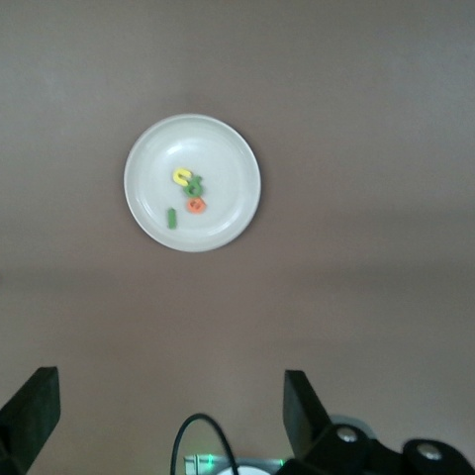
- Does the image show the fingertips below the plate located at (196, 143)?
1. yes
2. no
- 1
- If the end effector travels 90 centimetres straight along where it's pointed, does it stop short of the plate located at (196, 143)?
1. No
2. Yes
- 1
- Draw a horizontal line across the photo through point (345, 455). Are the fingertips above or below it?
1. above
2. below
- 1
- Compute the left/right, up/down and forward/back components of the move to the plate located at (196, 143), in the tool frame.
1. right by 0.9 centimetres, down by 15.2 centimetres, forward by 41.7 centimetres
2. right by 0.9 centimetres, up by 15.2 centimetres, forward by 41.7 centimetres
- 2
